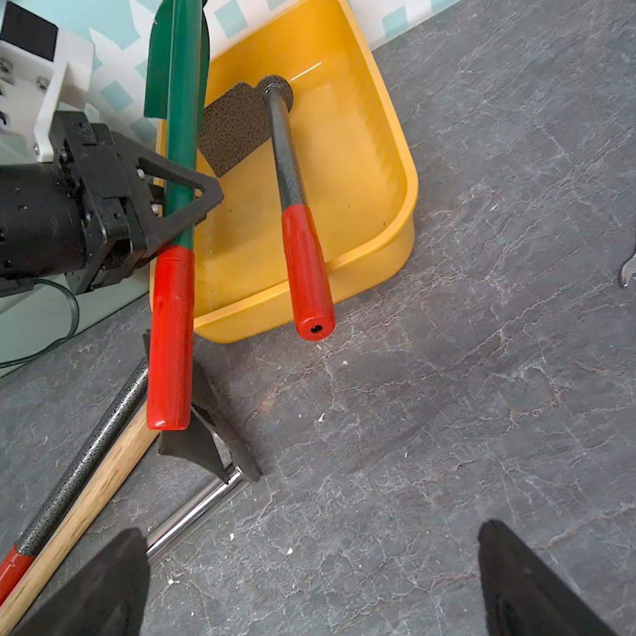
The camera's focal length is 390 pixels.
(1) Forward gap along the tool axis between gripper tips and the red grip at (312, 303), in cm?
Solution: 16.2
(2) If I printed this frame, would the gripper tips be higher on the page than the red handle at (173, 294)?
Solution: no
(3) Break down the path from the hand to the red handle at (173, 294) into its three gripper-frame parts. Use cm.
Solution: left 8.7, then up 0.1, then forward 16.6
